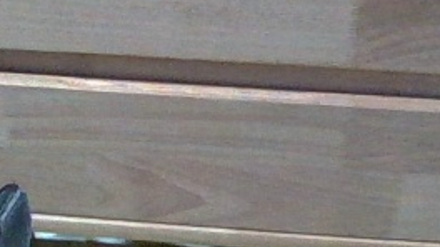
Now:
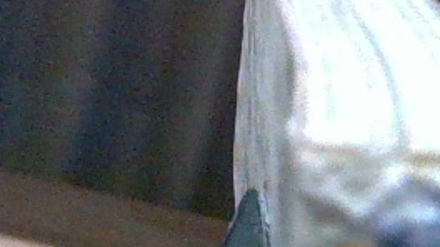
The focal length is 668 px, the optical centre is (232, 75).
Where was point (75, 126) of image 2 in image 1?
out of view
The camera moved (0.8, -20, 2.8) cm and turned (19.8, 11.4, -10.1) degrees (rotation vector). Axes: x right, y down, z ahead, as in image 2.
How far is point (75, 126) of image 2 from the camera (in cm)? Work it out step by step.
Match in image 1: out of view, so can't triangulate
Depth ≈ 75.7 cm
